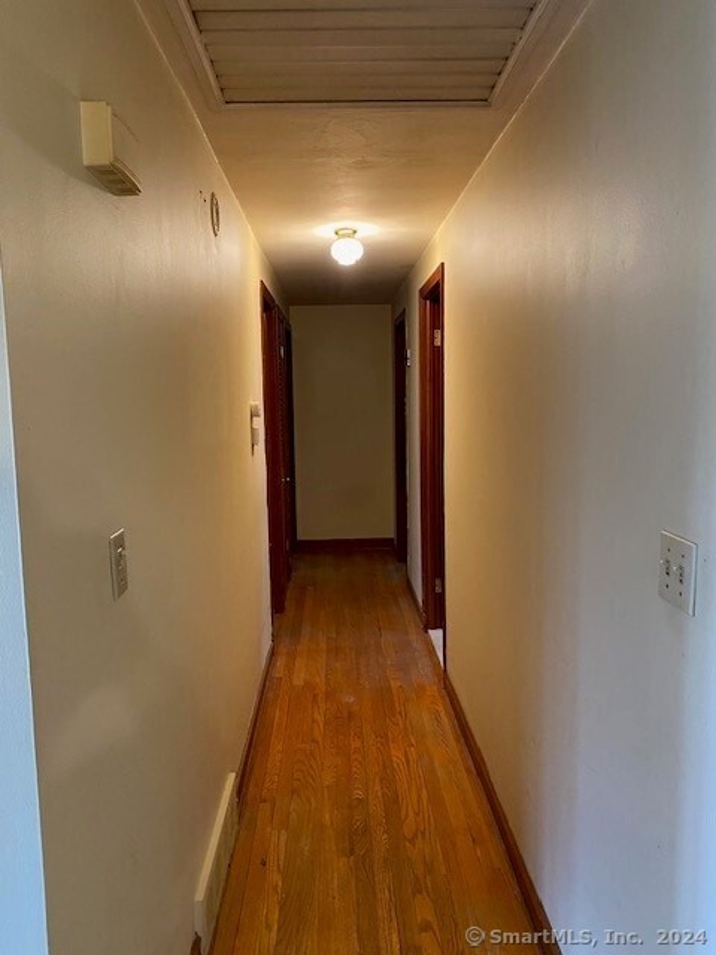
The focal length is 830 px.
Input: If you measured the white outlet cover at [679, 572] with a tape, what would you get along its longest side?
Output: Around 0.13 metres long.
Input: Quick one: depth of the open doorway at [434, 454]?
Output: It's 3.91 metres away.
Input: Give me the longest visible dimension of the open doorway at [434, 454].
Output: Around 1.82 metres long.
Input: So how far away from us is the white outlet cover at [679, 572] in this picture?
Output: Estimated at 1.40 metres.
